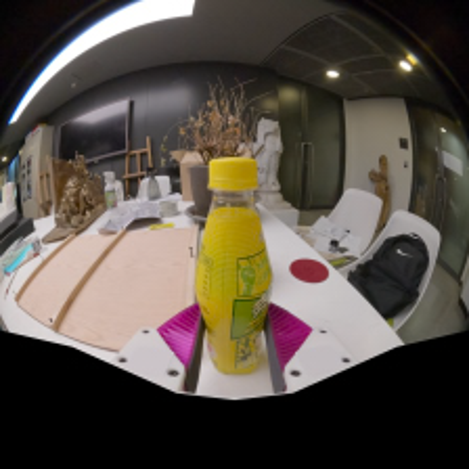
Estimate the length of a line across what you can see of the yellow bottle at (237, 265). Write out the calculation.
Actual size ≈ 4.4 cm
Edges: (199, 261), (268, 269)
Size in the image = √((268 − 199)² + (269 − 261)²) = 69 px
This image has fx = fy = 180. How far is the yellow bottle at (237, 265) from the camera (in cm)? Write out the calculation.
Distance from the camera = focal length × actual size ÷ size in the image = 180 × 4.4 ÷ 69 = 11.5 cm
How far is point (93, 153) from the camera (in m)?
1.93
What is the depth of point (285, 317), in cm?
12.5
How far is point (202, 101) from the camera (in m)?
2.16
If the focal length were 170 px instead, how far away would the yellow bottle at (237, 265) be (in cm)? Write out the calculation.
Distance from the camera = focal length × actual size ÷ size in the image = 170 × 4.4 ÷ 69 = 10.8 cm
